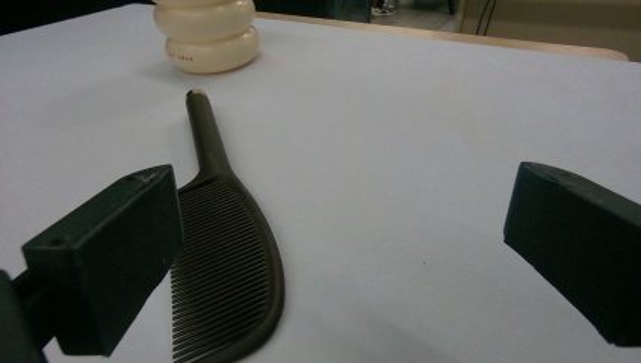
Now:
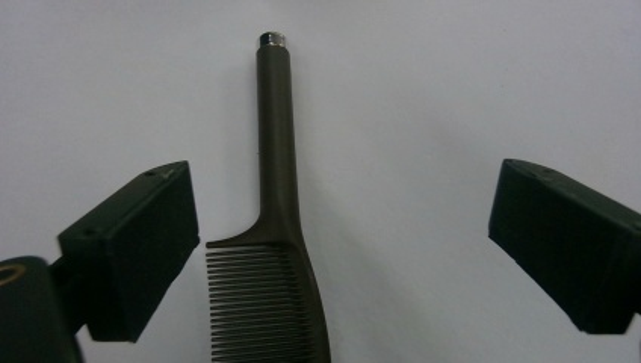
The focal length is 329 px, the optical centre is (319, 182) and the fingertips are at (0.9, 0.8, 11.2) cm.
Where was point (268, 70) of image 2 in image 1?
[194, 108]
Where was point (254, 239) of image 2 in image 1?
[198, 181]
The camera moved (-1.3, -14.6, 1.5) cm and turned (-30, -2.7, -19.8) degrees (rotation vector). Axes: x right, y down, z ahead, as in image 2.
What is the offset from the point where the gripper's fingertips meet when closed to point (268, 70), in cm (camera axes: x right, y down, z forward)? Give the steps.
Match in image 1: (194, 108)
Lens distortion: small
Corrected for the turn = (194, 108) rotated by (30, 2.7, 19.8) degrees = (249, -171)
Parallax in y = -171 − 70 = -241 px
Pixels from centre = -171 − 182 = -353 px
Depth = (focal length × move down − pixels from centre × move ahead) ÷ parallax = (329 × (-14.6) − (-353) × 1.5) ÷ (-241) = (-4803.4 − (-529.5)) ÷ (-241) = -4273.9 ÷ (-241) = 17.7 cm
Right of the camera = (x − centre x) × depth ÷ focal length = (268 − 319) × 17.7 ÷ 329 = -2.7 cm
Down from the camera = (y − centre y) × depth ÷ focal length = (70 − 182) × 17.7 ÷ 329 = -6.0 cm
Offset = (right, down, depth) − fingertips = (-2.7, -6.0, 17.7) − (0.9, 0.8, 11.2) = (-3.6, -6.8, 6.5) cm
Would closing now pinch that exact spot? no
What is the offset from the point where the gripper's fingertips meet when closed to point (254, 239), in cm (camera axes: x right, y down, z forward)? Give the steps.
Match in image 1: (198, 181)
Lens distortion: small
Corrected for the turn = (198, 181) rotated by (30, 2.7, 19.8) degrees = (236, -53)
Parallax in y = -53 − 239 = -292 px
Pixels from centre = -53 − 182 = -235 px
Depth = (focal length × move down − pixels from centre × move ahead) ÷ parallax = (329 × (-14.6) − (-235) × 1.5) ÷ (-292) = (-4803.4 − (-352.5)) ÷ (-292) = -4450.9 ÷ (-292) = 15.2 cm
Right of the camera = (x − centre x) × depth ÷ focal length = (254 − 319) × 15.2 ÷ 329 = -3.0 cm
Down from the camera = (y − centre y) × depth ÷ focal length = (239 − 182) × 15.2 ÷ 329 = 2.6 cm
Offset = (right, down, depth) − fingertips = (-3.0, 2.6, 15.2) − (0.9, 0.8, 11.2) = (-3.9, 1.8, 4.0) cm
Would closing now pinch that exact spot? no
